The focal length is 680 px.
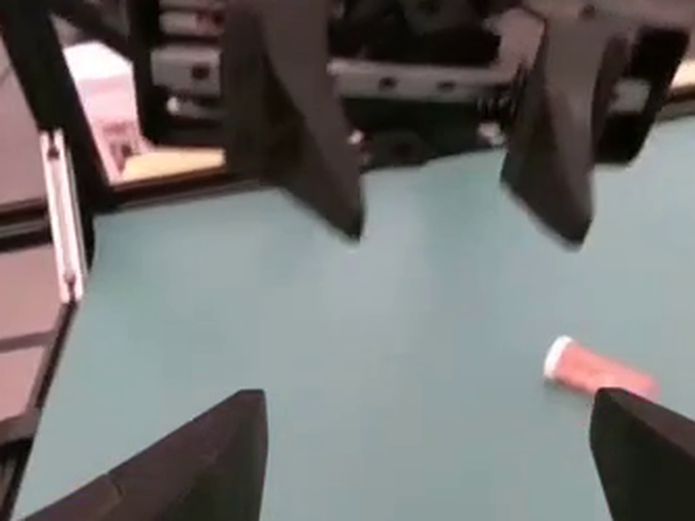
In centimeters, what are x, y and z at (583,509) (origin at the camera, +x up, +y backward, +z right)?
(-12.8, -33.6, 12.1)

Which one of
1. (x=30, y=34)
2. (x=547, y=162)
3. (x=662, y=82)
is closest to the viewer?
(x=547, y=162)

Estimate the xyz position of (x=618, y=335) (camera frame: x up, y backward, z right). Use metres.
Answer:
(-0.050, -0.442, 0.180)

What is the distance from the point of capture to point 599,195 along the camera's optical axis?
23.40 inches

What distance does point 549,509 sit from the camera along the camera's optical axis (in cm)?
33.8

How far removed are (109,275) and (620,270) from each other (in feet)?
1.37

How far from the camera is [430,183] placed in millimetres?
653

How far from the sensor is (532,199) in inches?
8.06

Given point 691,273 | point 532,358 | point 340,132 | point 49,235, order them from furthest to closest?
1. point 49,235
2. point 691,273
3. point 532,358
4. point 340,132

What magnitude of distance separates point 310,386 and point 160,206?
324mm

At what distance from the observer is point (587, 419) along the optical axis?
385 mm

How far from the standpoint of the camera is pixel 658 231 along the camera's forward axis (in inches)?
21.13

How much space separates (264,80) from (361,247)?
37.4 cm

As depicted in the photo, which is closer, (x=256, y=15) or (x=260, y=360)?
(x=256, y=15)

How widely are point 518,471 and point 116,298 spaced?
35.1cm

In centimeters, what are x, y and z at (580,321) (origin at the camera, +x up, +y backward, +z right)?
(-4.2, -45.9, 16.0)

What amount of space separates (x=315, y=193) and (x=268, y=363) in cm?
29.8

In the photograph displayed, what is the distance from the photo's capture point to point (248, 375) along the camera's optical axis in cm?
45.4

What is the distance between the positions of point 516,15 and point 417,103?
5.3 cm

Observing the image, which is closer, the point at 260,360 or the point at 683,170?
the point at 260,360

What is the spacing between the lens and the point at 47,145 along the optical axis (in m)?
0.61

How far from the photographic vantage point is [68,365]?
1.598 feet

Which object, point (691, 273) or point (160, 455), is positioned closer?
point (160, 455)
